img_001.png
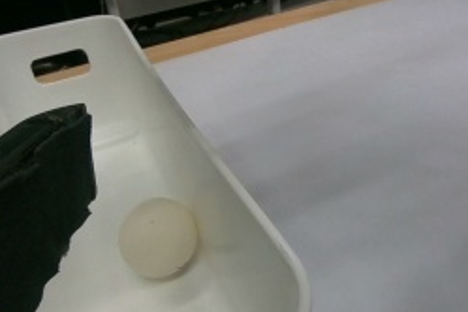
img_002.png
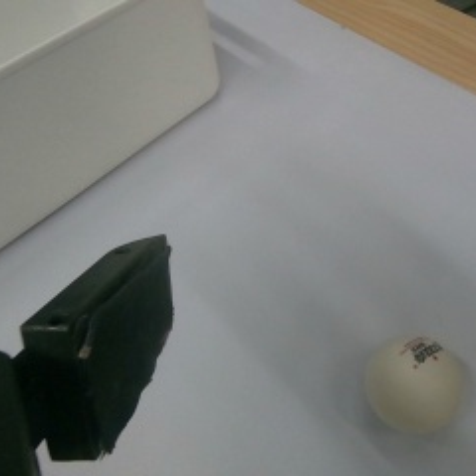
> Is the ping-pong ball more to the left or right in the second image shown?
right
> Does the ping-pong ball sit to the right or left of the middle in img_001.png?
left
